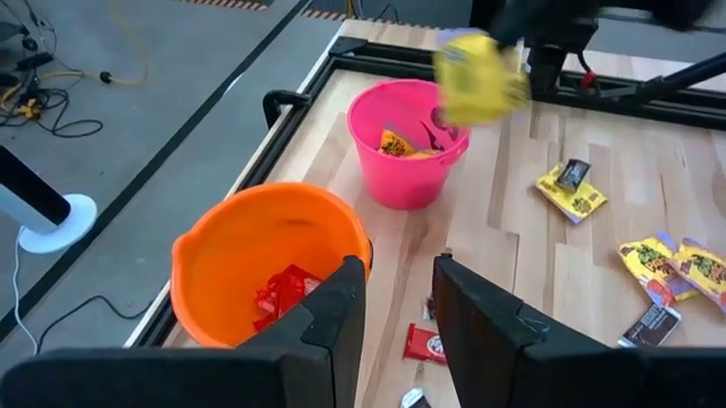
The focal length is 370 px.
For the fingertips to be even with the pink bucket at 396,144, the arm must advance 39.8 centimeters.
